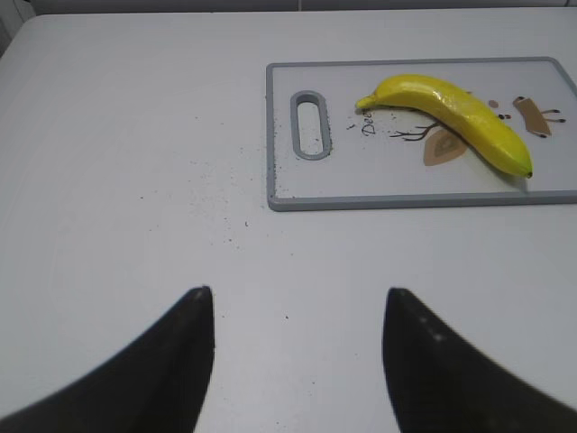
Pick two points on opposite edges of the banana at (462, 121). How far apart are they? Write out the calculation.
Physical size ≈ 16.2 cm
Edge pixels: (378, 86), (528, 149)
Size in the image = √((528 - 378)² + (149 - 86)²) = 163 px
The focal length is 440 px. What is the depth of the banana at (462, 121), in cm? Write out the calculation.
Distance from the camera = focal length × physical size / size in the image = 440 × 16.2 / 163 = 43.7 cm
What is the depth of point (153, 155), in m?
0.468
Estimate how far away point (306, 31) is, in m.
0.608
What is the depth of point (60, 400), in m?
0.067
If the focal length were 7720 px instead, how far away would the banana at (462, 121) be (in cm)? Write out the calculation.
Distance from the camera = focal length × physical size / size in the image = 7720 × 16.2 / 163 = 767.3 cm
